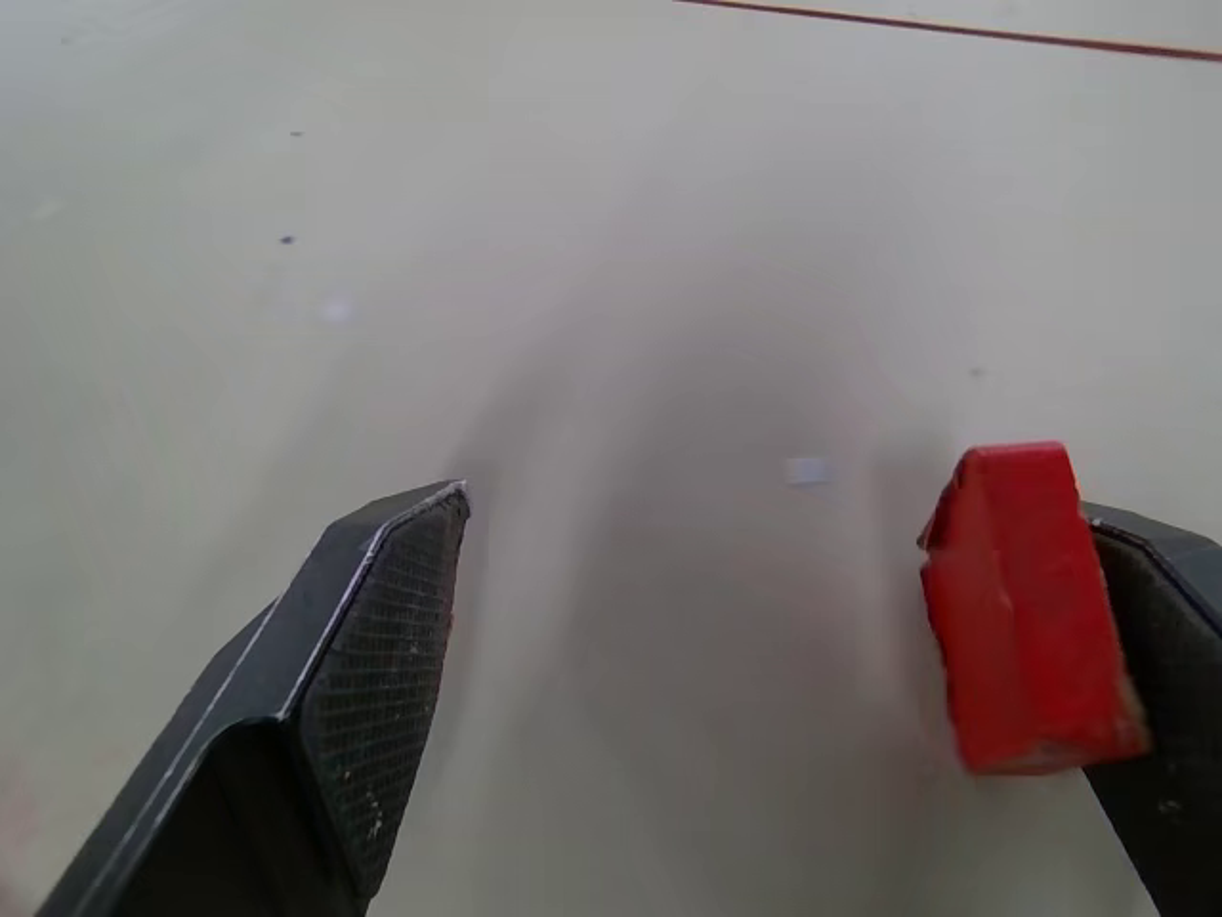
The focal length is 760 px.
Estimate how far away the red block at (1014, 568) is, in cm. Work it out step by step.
True span ≈ 3.3 cm
Opposite edges: (988, 448), (1060, 771)
Span in pixels = √((1060 - 988)² + (771 - 448)²) = 331 px
Depth = focal length · true span / span in pixels = 760 · 3.3 / 331 = 7.6 cm
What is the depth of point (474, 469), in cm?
11.9
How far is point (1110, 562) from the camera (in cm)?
7.6
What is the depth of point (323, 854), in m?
0.063
